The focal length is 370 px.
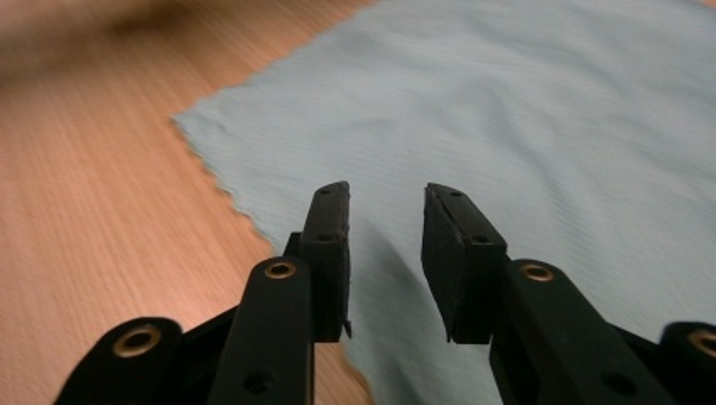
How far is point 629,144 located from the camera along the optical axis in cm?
14.0

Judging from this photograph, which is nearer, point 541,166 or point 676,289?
point 676,289

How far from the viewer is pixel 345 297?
79 millimetres

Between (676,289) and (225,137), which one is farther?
(225,137)

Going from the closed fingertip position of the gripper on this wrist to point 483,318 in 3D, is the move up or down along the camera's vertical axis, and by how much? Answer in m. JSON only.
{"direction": "down", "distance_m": 0.017}

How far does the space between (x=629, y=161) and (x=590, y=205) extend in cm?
2.8

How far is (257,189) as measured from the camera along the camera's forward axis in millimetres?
142

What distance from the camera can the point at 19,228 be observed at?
0.140m

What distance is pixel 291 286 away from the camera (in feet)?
0.212

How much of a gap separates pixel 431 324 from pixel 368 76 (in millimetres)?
117

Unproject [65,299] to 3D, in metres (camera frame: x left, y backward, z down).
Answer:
(0.099, -0.123, 0.033)

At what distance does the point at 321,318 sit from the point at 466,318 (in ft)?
0.097

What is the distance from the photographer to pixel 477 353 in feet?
0.346

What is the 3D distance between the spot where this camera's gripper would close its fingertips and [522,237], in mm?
47

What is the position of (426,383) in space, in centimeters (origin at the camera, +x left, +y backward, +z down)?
(-1.9, -10.2, 5.1)

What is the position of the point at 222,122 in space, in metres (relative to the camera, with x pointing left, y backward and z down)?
(0.061, -0.164, -0.036)

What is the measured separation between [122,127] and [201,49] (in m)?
0.060

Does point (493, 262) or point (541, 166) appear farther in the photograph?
point (541, 166)

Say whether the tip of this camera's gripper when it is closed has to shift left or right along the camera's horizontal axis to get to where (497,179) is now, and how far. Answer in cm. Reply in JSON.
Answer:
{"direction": "right", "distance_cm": 4.3}

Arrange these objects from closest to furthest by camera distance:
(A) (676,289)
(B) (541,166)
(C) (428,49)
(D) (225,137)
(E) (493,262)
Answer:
(E) (493,262)
(A) (676,289)
(B) (541,166)
(D) (225,137)
(C) (428,49)

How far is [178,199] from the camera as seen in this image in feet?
0.467

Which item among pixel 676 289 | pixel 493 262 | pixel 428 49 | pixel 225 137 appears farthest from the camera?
pixel 428 49

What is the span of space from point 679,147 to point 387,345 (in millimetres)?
132

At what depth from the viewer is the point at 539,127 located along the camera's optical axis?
147mm

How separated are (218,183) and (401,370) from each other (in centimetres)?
9.6

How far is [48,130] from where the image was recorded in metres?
0.169

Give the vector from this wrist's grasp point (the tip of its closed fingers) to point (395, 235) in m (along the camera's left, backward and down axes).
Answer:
(-0.005, -0.015, 0.005)
